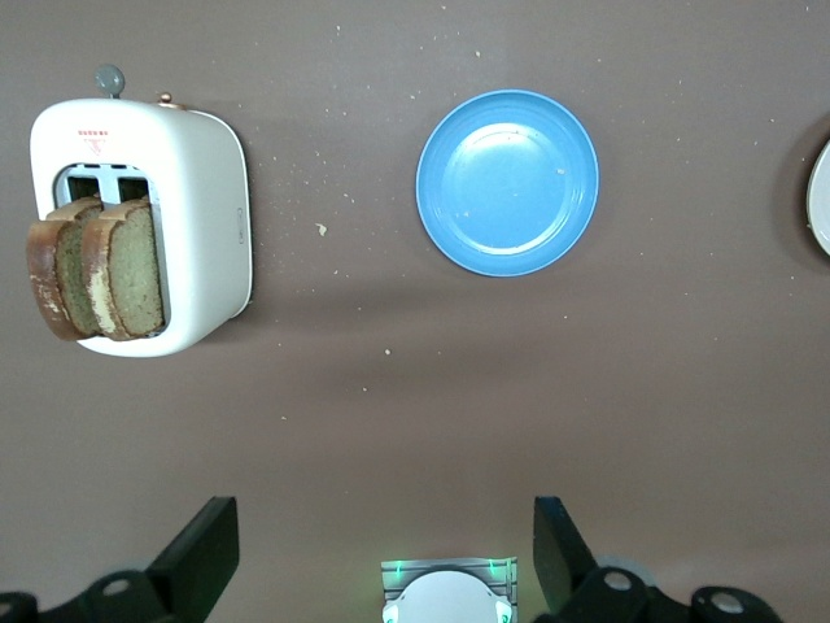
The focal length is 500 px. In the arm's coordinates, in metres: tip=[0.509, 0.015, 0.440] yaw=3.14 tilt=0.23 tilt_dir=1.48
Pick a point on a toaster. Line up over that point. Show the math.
Toaster: at (119, 149)
Going straight down, the gripper lands at: (417, 251)
Gap right in the picture ≈ -0.235 m
Gap up in the picture ≈ 0.119 m
Picture right, in the arm's axes = (cos(yaw), sin(yaw)) = (cos(3.14), sin(3.14)) = (-1.000, 0.002)
Picture up, in the arm's axes = (-sin(yaw), cos(yaw)) = (-0.002, -1.000)
Move = gap right × picture right + gap up × picture up = -0.235 × (-1.000, 0.002) + 0.119 × (-0.002, -1.000) = (0.235, -0.119) m
Target = tip + move = (0.509, 0.015) + (0.235, -0.119) = (0.744, -0.104) m
Length of the move = √(0.235² + (-0.119)²) = 0.263 m
Already lined up (within 0.02 m)? 0.263 ≥ 0.02, so no
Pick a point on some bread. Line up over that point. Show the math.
Bread: at (53, 243)
Going straight down, the gripper lands at: (417, 251)
Gap right in the picture ≈ -0.260 m
Gap up in the picture ≈ 0.055 m
Picture right, in the arm's axes = (cos(yaw), sin(yaw)) = (cos(3.14), sin(3.14)) = (-1.000, 0.002)
Picture up, in the arm's axes = (-sin(yaw), cos(yaw)) = (-0.002, -1.000)
Move = gap right × picture right + gap up × picture up = -0.260 × (-1.000, 0.002) + 0.055 × (-0.002, -1.000) = (0.260, -0.056) m
Target = tip + move = (0.509, 0.015) + (0.260, -0.056) = (0.769, -0.041) m
Length of the move = √(0.260² + (-0.056)²) = 0.266 m
Already lined up (within 0.02 m)? 0.266 ≥ 0.02, so no
